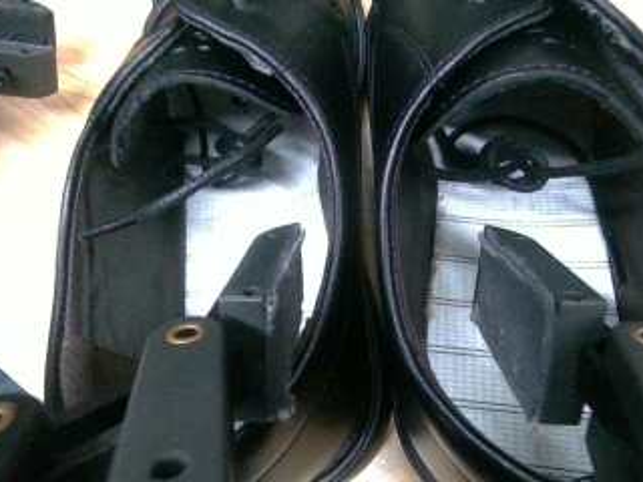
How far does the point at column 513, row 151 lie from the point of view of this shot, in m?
0.126 m.
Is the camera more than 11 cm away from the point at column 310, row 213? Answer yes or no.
Yes.
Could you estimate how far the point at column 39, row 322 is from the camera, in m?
0.210 m.
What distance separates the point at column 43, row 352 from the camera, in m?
0.205 m.
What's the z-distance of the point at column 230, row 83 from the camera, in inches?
4.1 in.
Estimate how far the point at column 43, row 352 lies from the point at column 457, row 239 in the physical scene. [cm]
19.0 cm.
